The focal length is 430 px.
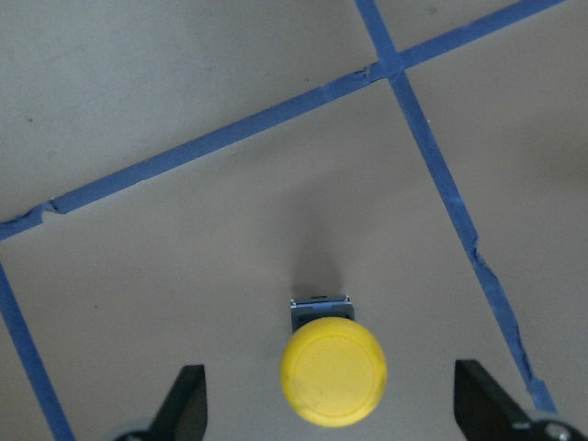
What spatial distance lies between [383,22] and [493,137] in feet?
0.286

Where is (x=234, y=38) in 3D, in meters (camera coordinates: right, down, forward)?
(-0.034, -0.100, 0.235)

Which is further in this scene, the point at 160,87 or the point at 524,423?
the point at 160,87

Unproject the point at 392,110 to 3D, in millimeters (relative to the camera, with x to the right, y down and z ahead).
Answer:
(53, -60, 233)

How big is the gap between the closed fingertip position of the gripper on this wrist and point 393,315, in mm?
80

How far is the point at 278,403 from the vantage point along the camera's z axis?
8.98 inches

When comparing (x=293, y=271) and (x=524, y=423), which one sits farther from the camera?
(x=293, y=271)

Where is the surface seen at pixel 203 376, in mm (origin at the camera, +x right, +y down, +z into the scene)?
(-31, 52, 143)

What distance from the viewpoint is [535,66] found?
0.233 metres

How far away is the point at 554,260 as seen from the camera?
0.229 metres

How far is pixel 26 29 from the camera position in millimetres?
236

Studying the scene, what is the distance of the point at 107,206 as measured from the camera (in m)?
0.232

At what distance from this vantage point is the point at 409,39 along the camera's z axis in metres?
0.234

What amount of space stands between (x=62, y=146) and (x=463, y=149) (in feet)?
0.719

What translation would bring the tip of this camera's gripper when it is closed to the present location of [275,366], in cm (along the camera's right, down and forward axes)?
(-2.3, 2.0, 6.9)

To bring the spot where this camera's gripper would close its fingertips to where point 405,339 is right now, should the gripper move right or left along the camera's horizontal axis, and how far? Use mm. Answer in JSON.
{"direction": "right", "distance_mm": 47}

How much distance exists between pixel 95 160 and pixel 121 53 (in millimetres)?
61

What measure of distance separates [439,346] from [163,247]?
0.516 ft

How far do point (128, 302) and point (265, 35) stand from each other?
164mm

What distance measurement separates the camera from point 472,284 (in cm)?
22.9

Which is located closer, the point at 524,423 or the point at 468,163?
the point at 524,423

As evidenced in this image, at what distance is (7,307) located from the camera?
0.756 feet

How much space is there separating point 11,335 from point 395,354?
0.680ft

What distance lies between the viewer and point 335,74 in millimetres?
234

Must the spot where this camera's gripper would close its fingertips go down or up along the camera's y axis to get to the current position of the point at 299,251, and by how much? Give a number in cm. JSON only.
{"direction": "up", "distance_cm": 4.1}
